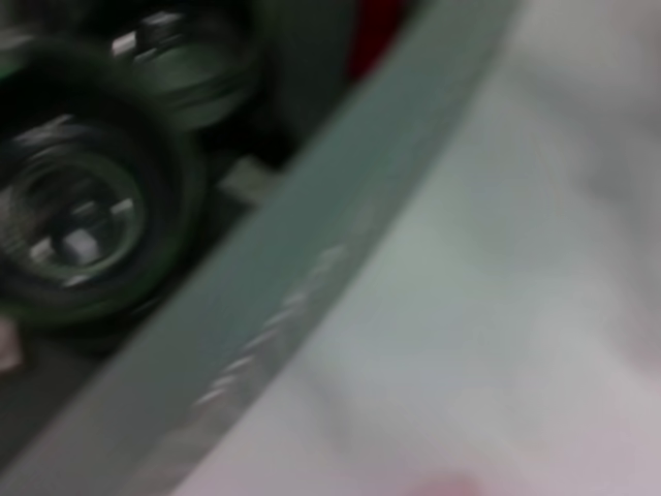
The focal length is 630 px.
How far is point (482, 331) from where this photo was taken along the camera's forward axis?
9.50 inches

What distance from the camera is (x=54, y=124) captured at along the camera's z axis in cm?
19.1

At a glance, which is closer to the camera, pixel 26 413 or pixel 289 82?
pixel 26 413

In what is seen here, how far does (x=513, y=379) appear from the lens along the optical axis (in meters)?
0.236

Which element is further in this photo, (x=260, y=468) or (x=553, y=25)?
(x=553, y=25)

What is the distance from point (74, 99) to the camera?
18.4cm

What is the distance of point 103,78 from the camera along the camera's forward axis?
0.176 m

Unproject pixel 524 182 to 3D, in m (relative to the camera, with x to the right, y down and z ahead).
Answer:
(0.083, -0.029, 0.262)

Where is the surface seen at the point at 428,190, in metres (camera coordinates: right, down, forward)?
(0.043, -0.025, 0.257)

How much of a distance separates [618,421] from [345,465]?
4.02 inches

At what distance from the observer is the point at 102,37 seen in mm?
256

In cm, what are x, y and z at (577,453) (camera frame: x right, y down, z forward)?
(9.2, 7.3, 23.0)

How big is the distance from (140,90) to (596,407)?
192mm

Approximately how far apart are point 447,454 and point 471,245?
0.080 m

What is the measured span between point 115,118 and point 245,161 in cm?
6.2

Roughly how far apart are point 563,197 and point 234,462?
6.53 inches

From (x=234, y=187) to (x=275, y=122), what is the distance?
35mm

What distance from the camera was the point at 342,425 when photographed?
0.228 m

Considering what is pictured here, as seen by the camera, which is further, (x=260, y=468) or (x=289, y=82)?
(x=289, y=82)

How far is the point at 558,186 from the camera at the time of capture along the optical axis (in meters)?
0.262

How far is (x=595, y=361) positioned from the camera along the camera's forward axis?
24.0 centimetres
